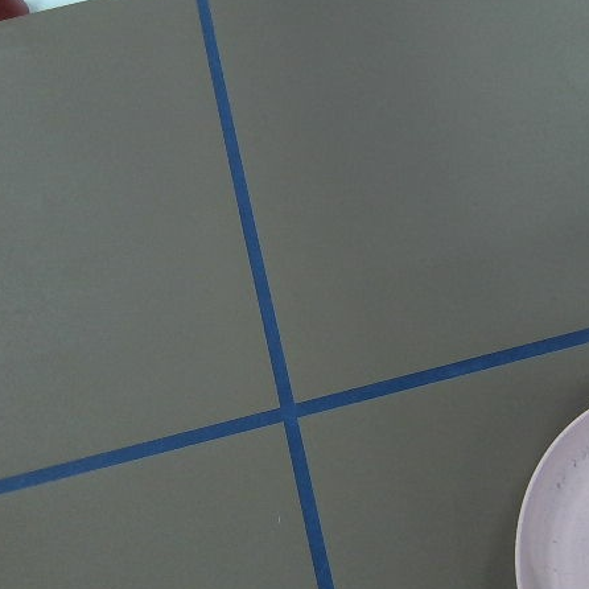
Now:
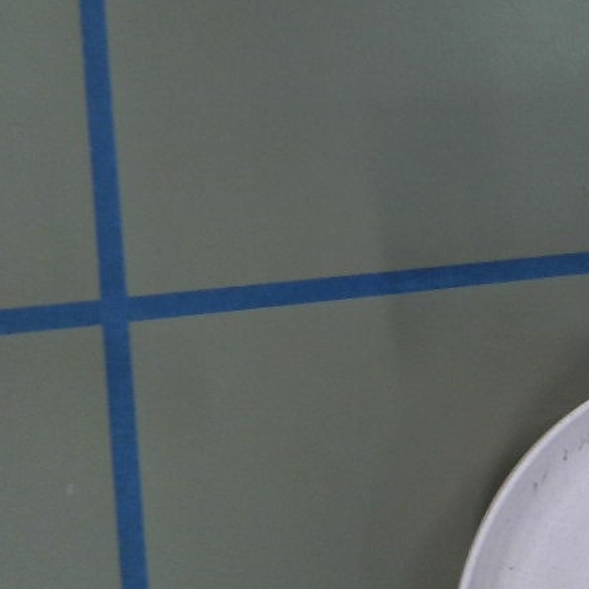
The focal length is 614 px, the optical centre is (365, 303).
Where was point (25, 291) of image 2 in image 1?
[238, 409]
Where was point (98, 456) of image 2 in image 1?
[289, 499]
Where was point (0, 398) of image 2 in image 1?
[231, 472]
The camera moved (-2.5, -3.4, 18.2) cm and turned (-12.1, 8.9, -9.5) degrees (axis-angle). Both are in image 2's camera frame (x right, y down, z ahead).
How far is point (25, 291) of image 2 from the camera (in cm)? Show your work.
Same point in image 1: (238, 409)
Lens distortion: small
Without the rotation = (238, 409) rotated by (12.1, -8.9, 9.5) degrees = (131, 249)
Shift in x = 131 - 25 = 106 px
Pixels from centre = 131 - 365 = -234 px
Depth = (focal length * move right - pixels from centre * move ahead) / shift = (614 * (-2.5) - (-234) * 18.2) / 106 = (-1535 - (-4258.8)) / 106 = 2723.8 / 106 = 25.7 cm
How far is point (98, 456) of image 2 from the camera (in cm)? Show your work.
Same point in image 1: (289, 499)
Lens distortion: small
Without the rotation = (289, 499) rotated by (12.1, -8.9, 9.5) degrees = (174, 345)
Shift in y = 345 - 456 = -111 px
Pixels from centre = 345 - 303 = 42 px
Depth = (focal length * move down - pixels from centre * move ahead) / shift = (614 * (-3.4) - 42 * 18.2) / (-111) = (-2087.6 - 764.4) / (-111) = -2852 / (-111) = 25.7 cm
